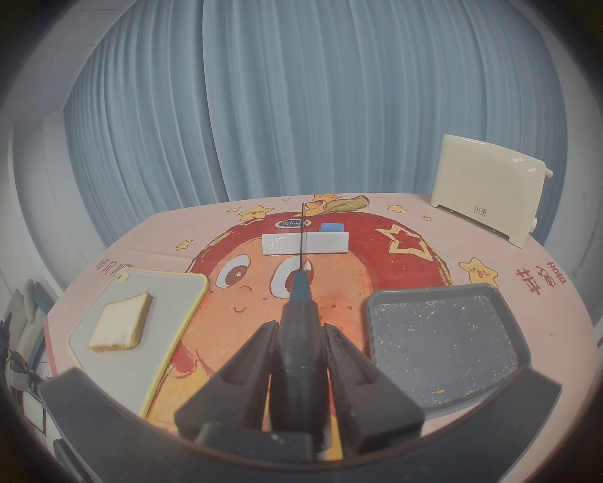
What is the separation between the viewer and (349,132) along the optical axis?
698 millimetres

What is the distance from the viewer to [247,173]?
896 mm

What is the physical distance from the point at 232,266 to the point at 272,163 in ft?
2.689

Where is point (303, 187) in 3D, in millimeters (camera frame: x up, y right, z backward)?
(303, 13, -899)

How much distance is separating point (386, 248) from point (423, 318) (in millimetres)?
110

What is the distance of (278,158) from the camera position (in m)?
0.865

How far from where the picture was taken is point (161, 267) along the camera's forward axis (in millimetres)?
224

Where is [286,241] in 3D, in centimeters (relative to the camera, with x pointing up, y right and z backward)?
(0.1, -1.9, -21.6)

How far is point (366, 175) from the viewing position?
792 mm

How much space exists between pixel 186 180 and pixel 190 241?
0.981 metres

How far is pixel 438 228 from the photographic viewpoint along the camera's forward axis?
9.04 inches

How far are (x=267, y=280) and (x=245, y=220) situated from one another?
0.631 ft

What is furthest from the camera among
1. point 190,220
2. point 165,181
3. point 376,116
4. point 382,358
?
point 165,181

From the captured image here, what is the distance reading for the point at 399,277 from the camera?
0.163 m

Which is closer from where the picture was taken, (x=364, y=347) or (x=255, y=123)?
(x=364, y=347)

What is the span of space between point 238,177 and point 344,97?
2.339ft

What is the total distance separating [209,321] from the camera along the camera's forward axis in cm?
14.2

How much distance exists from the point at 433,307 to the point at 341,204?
271 millimetres

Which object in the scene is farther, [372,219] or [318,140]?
[318,140]

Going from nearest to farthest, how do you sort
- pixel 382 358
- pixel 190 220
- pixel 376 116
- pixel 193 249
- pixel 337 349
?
pixel 337 349, pixel 382 358, pixel 193 249, pixel 190 220, pixel 376 116

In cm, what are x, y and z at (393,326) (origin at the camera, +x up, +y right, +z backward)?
(-6.8, 7.5, -11.1)

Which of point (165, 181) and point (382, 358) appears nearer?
point (382, 358)

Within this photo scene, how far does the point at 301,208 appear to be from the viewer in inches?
13.82
